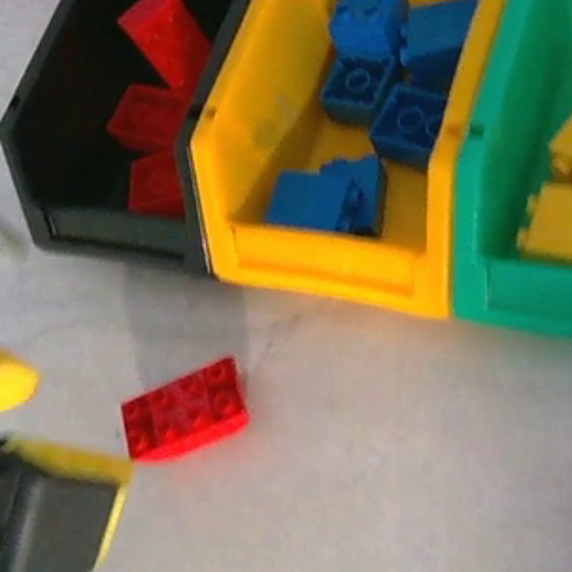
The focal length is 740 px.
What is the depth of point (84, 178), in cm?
41.5
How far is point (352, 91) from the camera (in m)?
0.378
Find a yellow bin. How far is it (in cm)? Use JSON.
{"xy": [265, 125], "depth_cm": 35.6}
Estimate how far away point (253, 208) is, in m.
0.361
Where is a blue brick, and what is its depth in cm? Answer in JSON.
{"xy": [438, 29], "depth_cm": 36.0}
